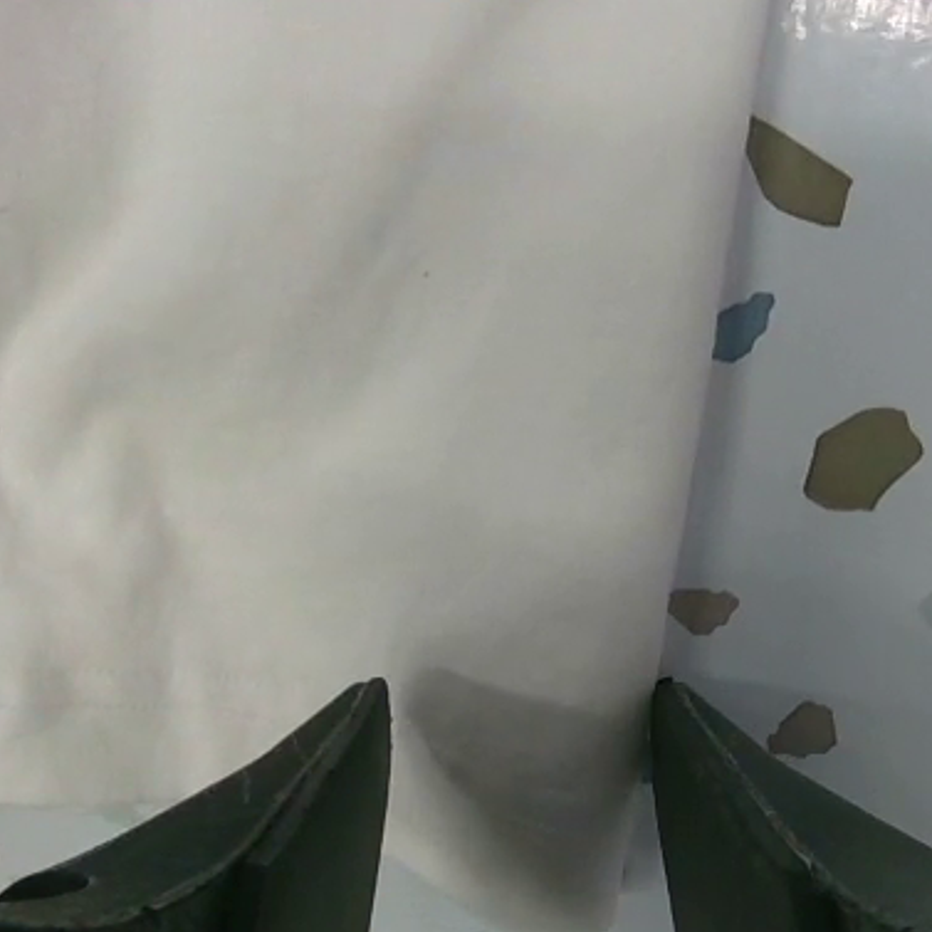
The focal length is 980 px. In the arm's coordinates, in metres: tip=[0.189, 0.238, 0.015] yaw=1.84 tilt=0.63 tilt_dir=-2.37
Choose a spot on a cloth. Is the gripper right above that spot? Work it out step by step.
Cloth: pixel (315, 290)
Going straight down, the gripper lands at: (528, 698)
Gap right in the image ≈ -0.033 m
Gap up in the image ≈ 0.061 m
Image right, in the arm's axes = (cos(yaw), sin(yaw)) = (cos(1.84), sin(1.84)) = (-0.266, 0.964)
Image up, in the arm's axes = (-sin(yaw), cos(yaw)) = (-0.964, -0.266)
Move = gap right · image right + gap up · image up = -0.033 · (-0.266, 0.964) + 0.061 · (-0.964, -0.266) = (-0.050, -0.048) m
Target = tip + move = (0.189, 0.238) + (-0.050, -0.048) = (0.139, 0.190) m
Distance to move = √((-0.050)² + (-0.048)²) = 0.069 m
Lined up (within 0.02 m)? 0.069 ≥ 0.02, so no
